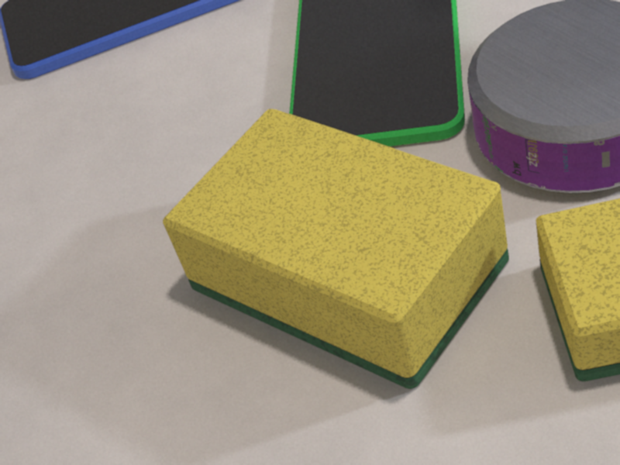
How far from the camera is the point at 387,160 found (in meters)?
0.415

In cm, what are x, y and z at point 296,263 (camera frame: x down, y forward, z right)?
(1.1, 39.0, -0.5)

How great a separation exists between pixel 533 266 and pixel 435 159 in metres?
0.072

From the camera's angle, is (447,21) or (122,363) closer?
(122,363)

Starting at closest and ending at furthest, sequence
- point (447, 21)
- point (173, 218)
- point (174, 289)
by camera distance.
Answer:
point (173, 218), point (174, 289), point (447, 21)

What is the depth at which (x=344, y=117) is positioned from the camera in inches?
19.14

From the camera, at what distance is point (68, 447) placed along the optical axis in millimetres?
408

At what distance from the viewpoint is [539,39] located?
45.2cm

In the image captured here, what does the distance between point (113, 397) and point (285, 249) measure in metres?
0.088

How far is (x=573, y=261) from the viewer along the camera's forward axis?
0.381 meters

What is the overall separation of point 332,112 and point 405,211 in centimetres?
10.7

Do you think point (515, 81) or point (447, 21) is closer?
point (515, 81)

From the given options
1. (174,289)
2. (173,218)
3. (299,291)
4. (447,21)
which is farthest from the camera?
(447,21)

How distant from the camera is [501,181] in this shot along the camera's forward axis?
0.452 metres

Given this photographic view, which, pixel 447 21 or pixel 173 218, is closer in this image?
pixel 173 218

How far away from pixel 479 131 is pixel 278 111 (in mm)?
80

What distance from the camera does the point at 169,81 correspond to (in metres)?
0.544

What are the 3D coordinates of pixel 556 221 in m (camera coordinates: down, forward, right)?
(-0.004, 0.394, 0.086)

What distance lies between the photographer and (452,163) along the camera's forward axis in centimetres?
46.5

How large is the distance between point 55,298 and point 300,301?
12.0 cm

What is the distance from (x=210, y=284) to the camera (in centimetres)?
43.3

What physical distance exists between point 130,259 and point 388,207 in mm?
124

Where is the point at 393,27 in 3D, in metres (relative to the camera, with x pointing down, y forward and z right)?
(-0.095, 0.522, 0.038)
